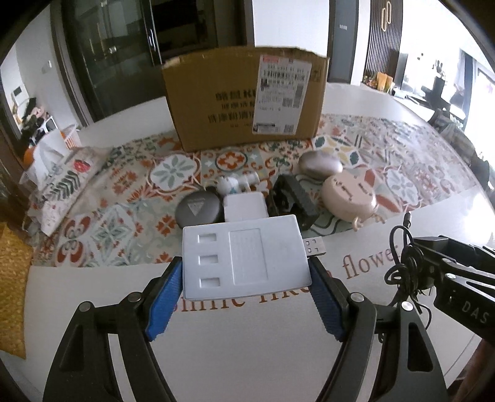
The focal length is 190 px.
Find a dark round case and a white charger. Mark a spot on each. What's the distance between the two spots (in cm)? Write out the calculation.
Dark round case: at (198, 209), depth ≈ 19.6 cm
White charger: at (246, 206), depth ≈ 19.3 cm
Gap in the image plane ≈ 5.0 cm
Depth gap = 19.6 - 19.3 = 0.3 cm
Straight-line distance = √(gap in the image plane² + depth gap²) = √(5.0² + 0.3²) = 5.0 cm
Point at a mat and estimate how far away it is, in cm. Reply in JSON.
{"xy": [124, 216], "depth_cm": 23.0}
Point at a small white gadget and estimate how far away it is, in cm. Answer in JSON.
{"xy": [237, 184], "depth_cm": 22.3}
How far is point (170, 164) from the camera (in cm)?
28.7
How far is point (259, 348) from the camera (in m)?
0.137
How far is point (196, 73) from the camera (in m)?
0.197
